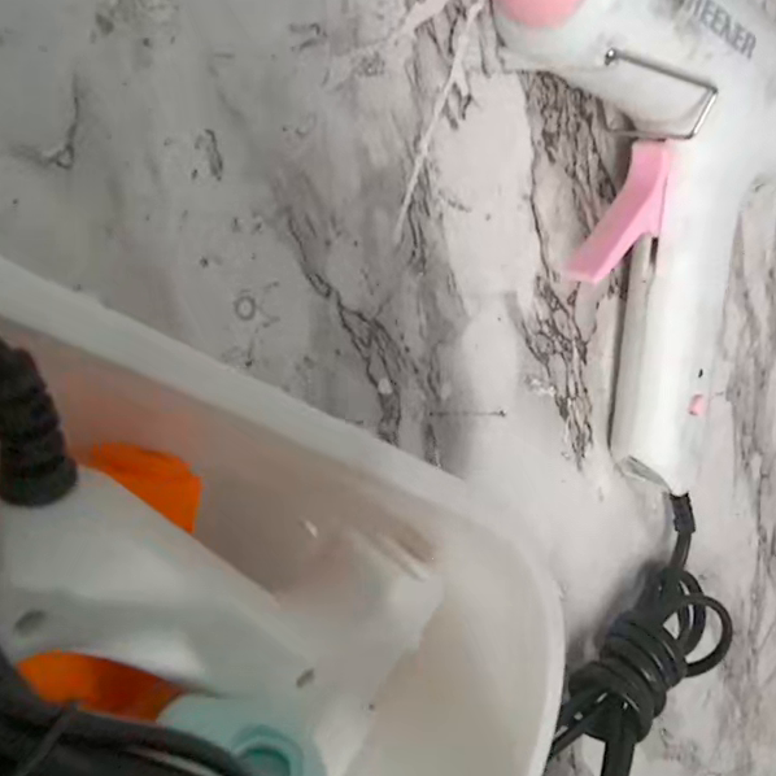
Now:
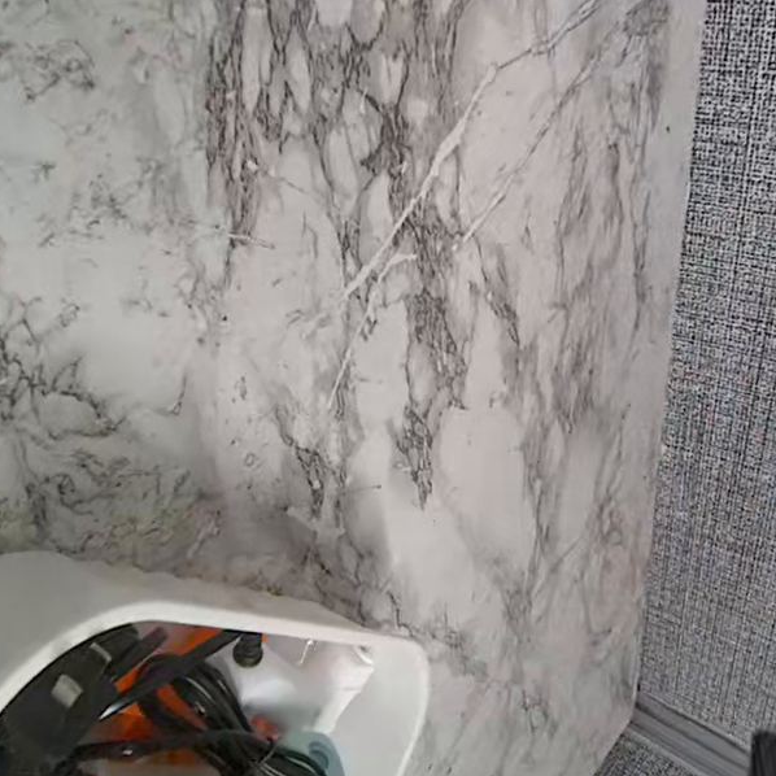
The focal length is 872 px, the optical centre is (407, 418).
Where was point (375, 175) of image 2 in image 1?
out of view
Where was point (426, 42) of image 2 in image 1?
out of view
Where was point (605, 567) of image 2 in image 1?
out of view
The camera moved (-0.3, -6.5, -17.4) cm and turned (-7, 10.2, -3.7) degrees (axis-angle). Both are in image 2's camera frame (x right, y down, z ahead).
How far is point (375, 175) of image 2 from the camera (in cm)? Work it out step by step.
Same point in image 1: out of view, so can't triangulate
Depth ≈ 35.8 cm
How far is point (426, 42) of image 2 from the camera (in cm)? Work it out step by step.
Same point in image 1: out of view, so can't triangulate
Depth ≈ 35.7 cm
